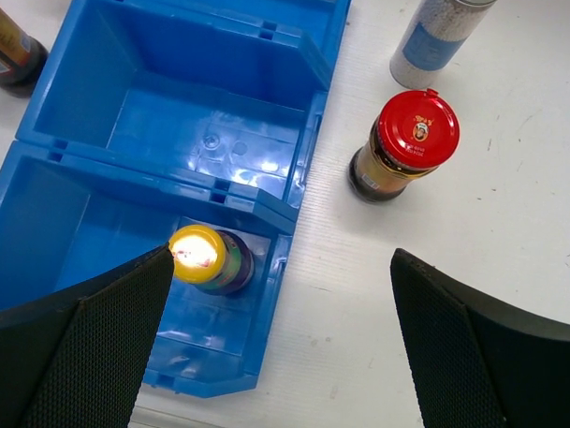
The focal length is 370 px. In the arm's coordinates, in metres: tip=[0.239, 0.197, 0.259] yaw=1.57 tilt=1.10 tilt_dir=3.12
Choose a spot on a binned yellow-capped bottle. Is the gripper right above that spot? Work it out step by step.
Binned yellow-capped bottle: at (213, 259)
Going straight down, the gripper lands at: (280, 278)
Gap right in the picture ≈ -0.037 m
Gap up in the picture ≈ 0.004 m
Picture right, in the arm's axes = (cos(yaw), sin(yaw)) = (cos(1.57), sin(1.57)) = (0.001, 1.000)
Picture up, in the arm's axes = (-sin(yaw), cos(yaw)) = (-1.000, 0.001)
Move = gap right * picture right + gap up * picture up = -0.037 * (0.001, 1.000) + 0.004 * (-1.000, 0.001) = (-0.004, -0.037) m
Goal = tip + move = (0.239, 0.197) + (-0.004, -0.037) = (0.235, 0.160) m
Length of the move = sqrt((-0.004)^2 + (-0.037)^2) = 0.037 m
Lined up (within 0.02 m)? 0.037 >= 0.02, so no
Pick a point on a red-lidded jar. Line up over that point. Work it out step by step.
Red-lidded jar: at (415, 131)
Going straight down, the gripper lands at: (280, 278)
Gap right in the picture ≈ 0.103 m
Gap up in the picture ≈ 0.110 m
Picture right, in the arm's axes = (cos(yaw), sin(yaw)) = (cos(1.57), sin(1.57)) = (0.001, 1.000)
Picture up, in the arm's axes = (-sin(yaw), cos(yaw)) = (-1.000, 0.001)
Move = gap right * picture right + gap up * picture up = 0.103 * (0.001, 1.000) + 0.110 * (-1.000, 0.001) = (-0.110, 0.103) m
Goal = tip + move = (0.239, 0.197) + (-0.110, 0.103) = (0.129, 0.300) m
Length of the move = sqrt((-0.110)^2 + 0.103^2) = 0.151 m
Lined up before the move (within 0.02 m)? 0.151 >= 0.02, so no
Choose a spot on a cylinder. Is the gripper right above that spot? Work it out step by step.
Cylinder: at (450, 11)
Going straight down, the gripper lands at: (280, 278)
Gap right in the picture ≈ 0.147 m
Gap up in the picture ≈ 0.231 m
Picture right, in the arm's axes = (cos(yaw), sin(yaw)) = (cos(1.57), sin(1.57)) = (0.001, 1.000)
Picture up, in the arm's axes = (-sin(yaw), cos(yaw)) = (-1.000, 0.001)
Move = gap right * picture right + gap up * picture up = 0.147 * (0.001, 1.000) + 0.231 * (-1.000, 0.001) = (-0.231, 0.147) m
Goal = tip + move = (0.239, 0.197) + (-0.231, 0.147) = (0.008, 0.344) m
Length of the move = sqrt((-0.231)^2 + 0.147^2) = 0.274 m
Lined up (within 0.02 m)? 0.274 >= 0.02, so no
